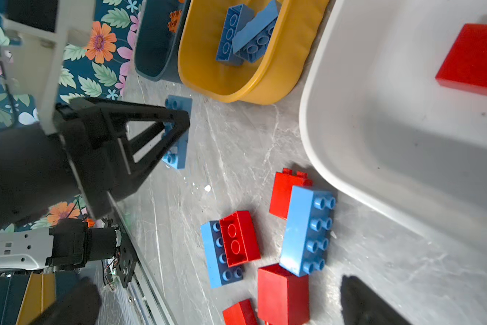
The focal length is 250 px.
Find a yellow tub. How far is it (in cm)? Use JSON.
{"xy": [260, 83], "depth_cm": 21.5}
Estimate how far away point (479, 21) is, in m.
0.152
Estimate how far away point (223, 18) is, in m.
0.324
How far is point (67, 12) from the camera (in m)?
0.148
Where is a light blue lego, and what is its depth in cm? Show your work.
Position in the image: (309, 222)
Edges: (285, 229), (329, 236)
Size in the image = sqrt((329 - 285)**2 + (236 - 229)**2) = 45 px
Real size ~ 3.7 cm
Depth = focal length * real size / size in the image = 250 * 3.7 / 45 = 20.6 cm
